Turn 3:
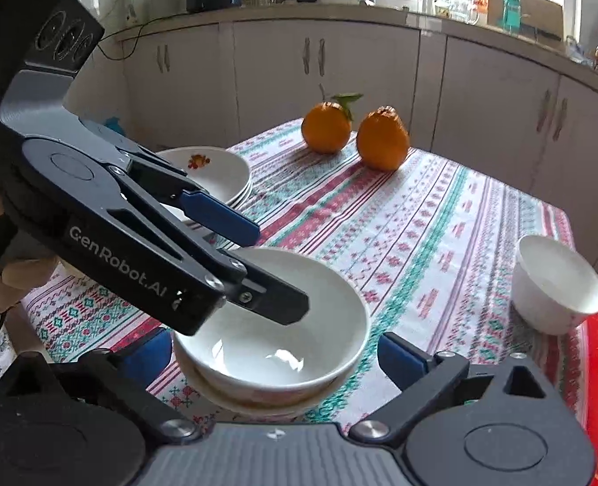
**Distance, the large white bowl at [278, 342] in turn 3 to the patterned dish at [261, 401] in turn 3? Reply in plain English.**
The distance of the large white bowl at [278, 342] in turn 3 from the patterned dish at [261, 401] in turn 3 is about 5.3cm.

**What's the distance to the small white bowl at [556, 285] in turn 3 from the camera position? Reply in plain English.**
From where the picture was taken, the small white bowl at [556, 285] in turn 3 is about 26.5cm away.

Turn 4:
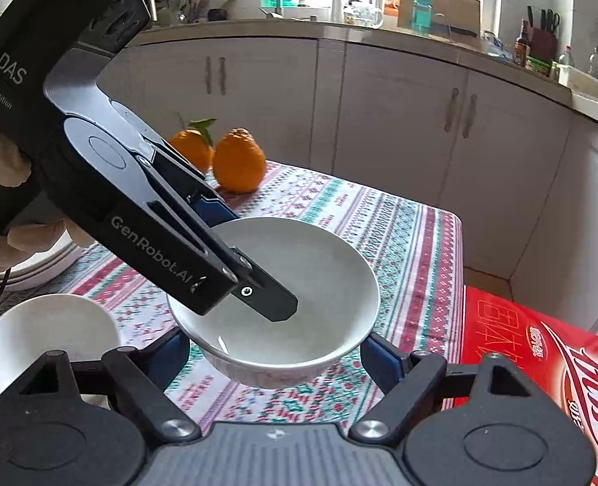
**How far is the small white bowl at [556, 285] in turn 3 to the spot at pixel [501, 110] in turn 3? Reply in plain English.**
The estimated distance from the spot at pixel [501, 110] in turn 3 to the small white bowl at [556, 285] in turn 3 is 82.0cm.

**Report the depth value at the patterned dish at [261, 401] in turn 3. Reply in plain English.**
The range from the camera to the patterned dish at [261, 401] in turn 3 is 12.9cm.

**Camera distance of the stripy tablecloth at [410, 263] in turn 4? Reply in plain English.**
The stripy tablecloth at [410, 263] in turn 4 has a depth from the camera of 38.0cm.

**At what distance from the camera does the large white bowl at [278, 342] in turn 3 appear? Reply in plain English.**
The distance between the lens and the large white bowl at [278, 342] in turn 3 is 18.0cm.

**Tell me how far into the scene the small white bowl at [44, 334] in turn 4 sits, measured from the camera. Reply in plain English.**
The z-distance from the camera to the small white bowl at [44, 334] in turn 4 is 20.1cm.

